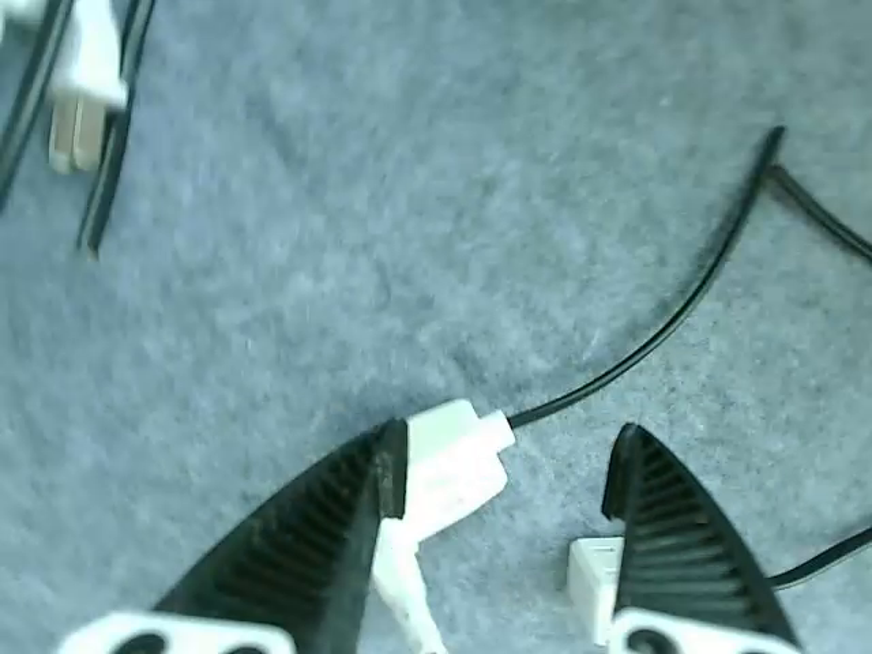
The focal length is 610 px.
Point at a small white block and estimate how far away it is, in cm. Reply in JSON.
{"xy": [593, 586], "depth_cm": 18.0}
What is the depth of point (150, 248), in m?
0.176
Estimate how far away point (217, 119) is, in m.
0.172
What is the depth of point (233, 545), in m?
0.090
